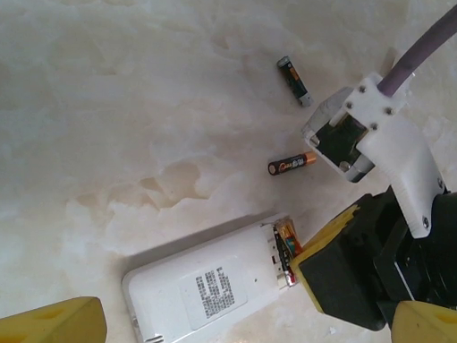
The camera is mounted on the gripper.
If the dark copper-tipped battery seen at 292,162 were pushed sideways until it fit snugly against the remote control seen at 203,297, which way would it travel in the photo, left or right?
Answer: left
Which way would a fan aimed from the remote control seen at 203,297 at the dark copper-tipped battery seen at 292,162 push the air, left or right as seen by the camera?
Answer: right
